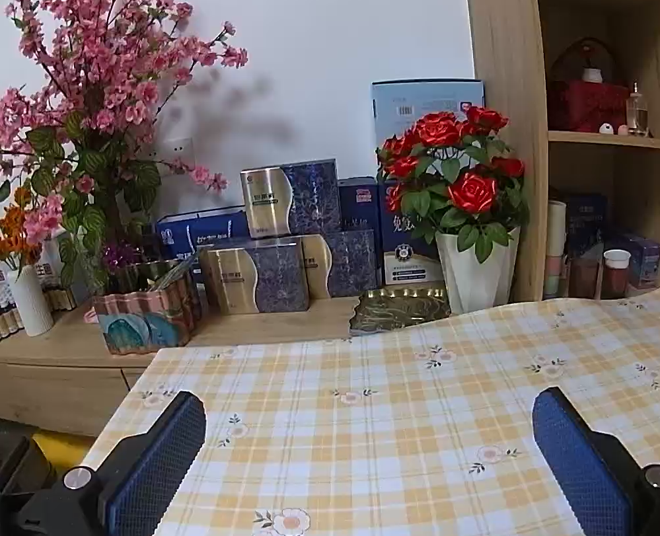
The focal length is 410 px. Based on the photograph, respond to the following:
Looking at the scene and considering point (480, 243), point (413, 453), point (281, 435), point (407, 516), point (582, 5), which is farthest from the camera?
point (582, 5)

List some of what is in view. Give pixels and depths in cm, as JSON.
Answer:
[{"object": "plaid floral tablecloth", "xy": [435, 431], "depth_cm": 47.5}, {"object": "wooden sideboard", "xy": [57, 359], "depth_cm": 83.8}]

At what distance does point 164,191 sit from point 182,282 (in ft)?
1.21

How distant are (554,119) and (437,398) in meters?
0.76

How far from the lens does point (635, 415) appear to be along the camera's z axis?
1.345ft

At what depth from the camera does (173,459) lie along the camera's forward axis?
90mm

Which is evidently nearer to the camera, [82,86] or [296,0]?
[82,86]

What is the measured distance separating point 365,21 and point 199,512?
3.524 feet

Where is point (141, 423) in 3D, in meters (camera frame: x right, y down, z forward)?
(-0.291, 0.232, 0.540)

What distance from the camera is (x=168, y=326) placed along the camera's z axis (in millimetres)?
799

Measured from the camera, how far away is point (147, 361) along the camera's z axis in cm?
80.3

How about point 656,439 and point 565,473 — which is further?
point 656,439

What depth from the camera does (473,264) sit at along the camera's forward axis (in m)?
0.74

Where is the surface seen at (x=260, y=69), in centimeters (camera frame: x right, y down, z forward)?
(-19.0, -52.0, 96.8)

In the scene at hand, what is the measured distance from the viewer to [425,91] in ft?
2.89

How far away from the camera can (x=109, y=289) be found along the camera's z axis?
0.87 meters

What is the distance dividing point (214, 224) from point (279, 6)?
0.60 m

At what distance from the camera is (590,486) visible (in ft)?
0.22
